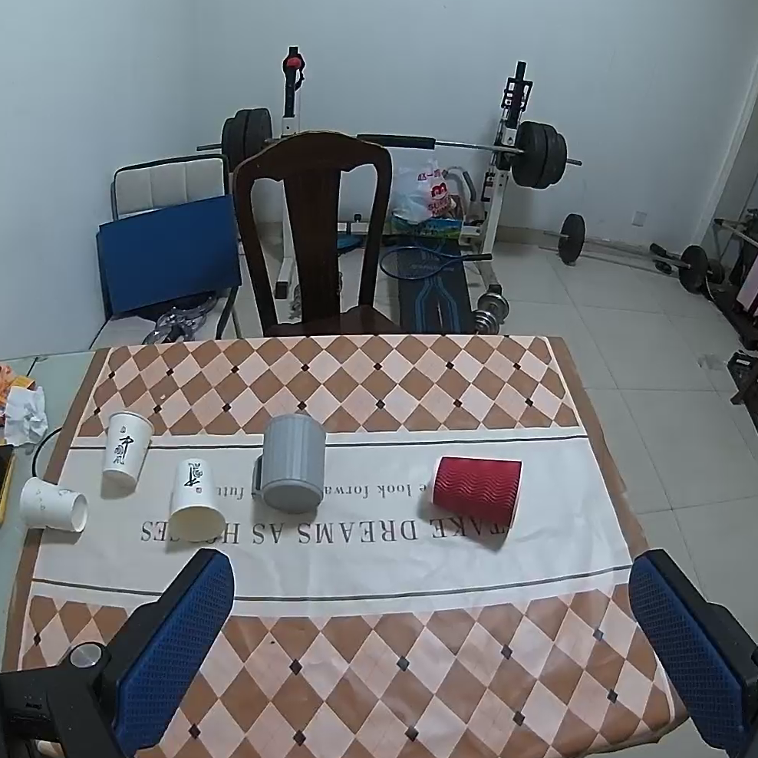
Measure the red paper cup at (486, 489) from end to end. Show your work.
Real size ~ 10.5 cm
Edge pixels: (434, 483), (517, 494)
Size in pixels = sqrt((517 - 434)**2 + (494 - 483)**2) = 84 px
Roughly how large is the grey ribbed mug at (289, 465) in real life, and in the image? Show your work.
Real size ~ 12.9 cm
Edge pixels: (287, 513), (293, 414)
Size in pixels = sqrt((293 - 287)**2 + (513 - 414)**2) = 99 px
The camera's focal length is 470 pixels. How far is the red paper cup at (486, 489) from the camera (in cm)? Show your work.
Distance from the camera = focal length * real size / size in pixels = 470 * 10.5 / 84 = 58.8 cm
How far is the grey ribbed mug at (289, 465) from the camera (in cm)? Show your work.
Distance from the camera = focal length * real size / size in pixels = 470 * 12.9 / 99 = 61.2 cm
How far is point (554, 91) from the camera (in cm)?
196.6
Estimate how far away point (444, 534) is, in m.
0.609
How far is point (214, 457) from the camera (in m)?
0.638
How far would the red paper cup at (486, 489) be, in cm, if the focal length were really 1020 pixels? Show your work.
Distance from the camera = focal length * real size / size in pixels = 1020 * 10.5 / 84 = 127.5 cm
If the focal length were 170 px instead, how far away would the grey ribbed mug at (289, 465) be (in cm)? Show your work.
Distance from the camera = focal length * real size / size in pixels = 170 * 12.9 / 99 = 22.2 cm
